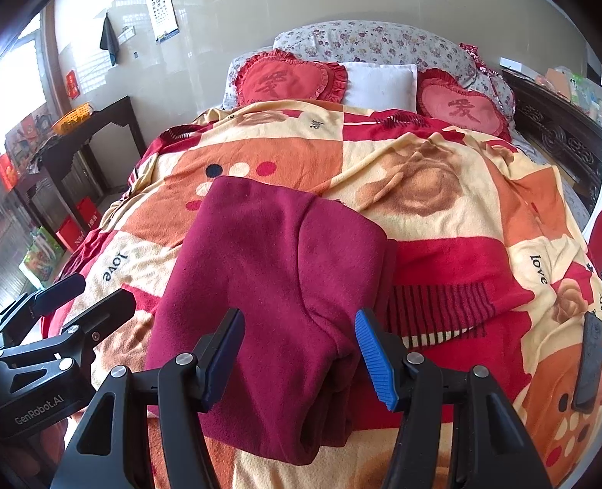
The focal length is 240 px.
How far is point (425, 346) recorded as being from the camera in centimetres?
18.0

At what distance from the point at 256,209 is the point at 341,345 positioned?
0.539 feet

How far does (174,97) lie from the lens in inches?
46.38

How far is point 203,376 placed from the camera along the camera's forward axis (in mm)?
65

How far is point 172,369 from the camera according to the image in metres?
0.064

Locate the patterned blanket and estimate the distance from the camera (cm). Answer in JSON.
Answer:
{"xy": [446, 208], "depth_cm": 26.8}

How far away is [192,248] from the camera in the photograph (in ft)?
0.677

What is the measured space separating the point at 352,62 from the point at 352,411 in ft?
3.254

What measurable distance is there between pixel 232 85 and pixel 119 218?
79.8 cm

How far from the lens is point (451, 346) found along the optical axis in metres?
0.175

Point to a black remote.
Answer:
(589, 354)

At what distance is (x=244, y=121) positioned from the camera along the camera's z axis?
1.553ft

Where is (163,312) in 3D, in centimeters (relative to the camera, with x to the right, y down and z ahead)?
(-11.5, 5.6, 16.8)

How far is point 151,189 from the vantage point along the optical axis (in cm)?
40.4

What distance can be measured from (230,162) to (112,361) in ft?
1.151

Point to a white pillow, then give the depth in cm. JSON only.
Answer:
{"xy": [377, 85], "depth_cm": 65.3}

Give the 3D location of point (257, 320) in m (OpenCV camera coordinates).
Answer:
(-0.033, 0.057, 0.168)

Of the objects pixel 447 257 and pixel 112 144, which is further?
pixel 112 144

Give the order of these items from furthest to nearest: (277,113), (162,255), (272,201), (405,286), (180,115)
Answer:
(180,115) > (277,113) > (162,255) > (272,201) > (405,286)

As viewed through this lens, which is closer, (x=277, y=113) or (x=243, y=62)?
(x=277, y=113)

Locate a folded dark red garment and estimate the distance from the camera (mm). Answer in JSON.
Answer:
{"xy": [269, 281], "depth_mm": 191}
